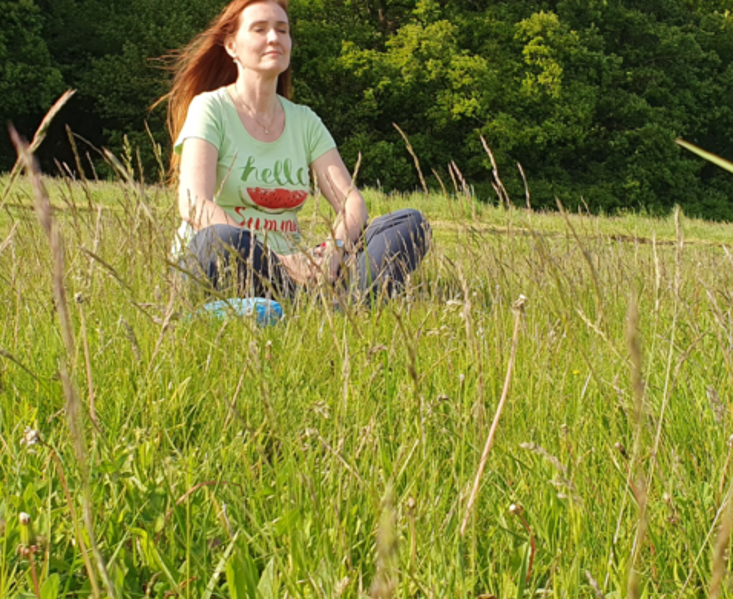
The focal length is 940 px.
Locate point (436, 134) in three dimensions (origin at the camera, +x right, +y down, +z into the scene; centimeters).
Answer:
(212, -520, 2948)

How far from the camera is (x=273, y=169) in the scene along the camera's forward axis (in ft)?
15.2

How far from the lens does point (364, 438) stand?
148cm

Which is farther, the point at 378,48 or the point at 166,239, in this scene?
the point at 378,48

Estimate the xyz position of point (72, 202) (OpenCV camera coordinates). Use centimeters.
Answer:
(-72, -24, 224)

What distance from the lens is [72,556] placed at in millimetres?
1489

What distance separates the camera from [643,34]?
110 feet

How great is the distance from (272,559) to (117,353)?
3.44 feet

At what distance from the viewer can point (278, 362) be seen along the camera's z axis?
222 cm

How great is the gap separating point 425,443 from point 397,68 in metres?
26.6

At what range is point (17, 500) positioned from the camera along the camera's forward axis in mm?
1511

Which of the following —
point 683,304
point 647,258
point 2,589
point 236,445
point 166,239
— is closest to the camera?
point 2,589

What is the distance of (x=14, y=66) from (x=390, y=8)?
38.7 feet

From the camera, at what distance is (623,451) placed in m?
1.87

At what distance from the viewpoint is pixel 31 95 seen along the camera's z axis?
25503 mm

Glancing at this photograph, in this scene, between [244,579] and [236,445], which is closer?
[244,579]

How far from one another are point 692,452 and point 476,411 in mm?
690

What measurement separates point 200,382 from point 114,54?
2683cm

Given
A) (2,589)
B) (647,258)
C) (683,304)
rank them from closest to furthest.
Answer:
1. (2,589)
2. (683,304)
3. (647,258)

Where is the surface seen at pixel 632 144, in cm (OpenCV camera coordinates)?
(857, -512, 3162)

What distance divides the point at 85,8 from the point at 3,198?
1139 inches

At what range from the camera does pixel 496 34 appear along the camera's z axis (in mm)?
28998

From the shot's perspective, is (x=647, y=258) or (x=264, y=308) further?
(x=647, y=258)
